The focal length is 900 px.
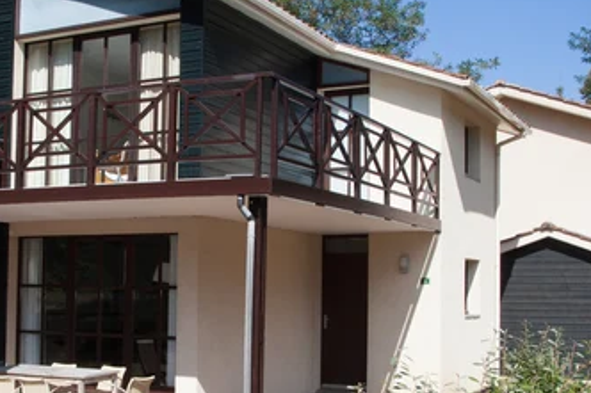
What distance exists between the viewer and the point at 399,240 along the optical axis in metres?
13.7

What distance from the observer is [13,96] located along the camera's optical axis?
12892 millimetres

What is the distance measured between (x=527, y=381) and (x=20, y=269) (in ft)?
26.6

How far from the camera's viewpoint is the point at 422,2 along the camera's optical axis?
35.8 m

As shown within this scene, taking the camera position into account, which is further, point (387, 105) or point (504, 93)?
point (504, 93)

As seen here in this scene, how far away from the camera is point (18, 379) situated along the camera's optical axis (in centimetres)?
962

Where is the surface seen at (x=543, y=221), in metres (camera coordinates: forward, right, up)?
(18.87, 5.09, -0.52)

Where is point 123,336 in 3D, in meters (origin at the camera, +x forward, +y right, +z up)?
(11.95, -2.31, -1.89)

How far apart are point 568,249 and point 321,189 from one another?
9.14m

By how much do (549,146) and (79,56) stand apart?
10598 mm

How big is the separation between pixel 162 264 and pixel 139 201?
2125 mm

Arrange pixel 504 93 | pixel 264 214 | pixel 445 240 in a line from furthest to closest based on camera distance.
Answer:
pixel 504 93 → pixel 445 240 → pixel 264 214

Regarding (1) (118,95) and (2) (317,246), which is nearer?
(1) (118,95)

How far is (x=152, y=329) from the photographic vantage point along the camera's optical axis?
11.8 metres

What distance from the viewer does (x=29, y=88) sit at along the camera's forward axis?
1294 centimetres

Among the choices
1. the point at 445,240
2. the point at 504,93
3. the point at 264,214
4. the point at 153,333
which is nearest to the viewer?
the point at 264,214

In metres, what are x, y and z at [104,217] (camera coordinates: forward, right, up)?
(11.80, -2.52, -0.28)

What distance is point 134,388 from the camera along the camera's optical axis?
368 inches

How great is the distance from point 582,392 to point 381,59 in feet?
24.0

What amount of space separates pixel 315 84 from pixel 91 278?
4.73 metres

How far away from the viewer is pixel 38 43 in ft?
42.7

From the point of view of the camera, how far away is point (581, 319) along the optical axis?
17221 mm

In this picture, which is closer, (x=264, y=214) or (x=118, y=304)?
(x=264, y=214)
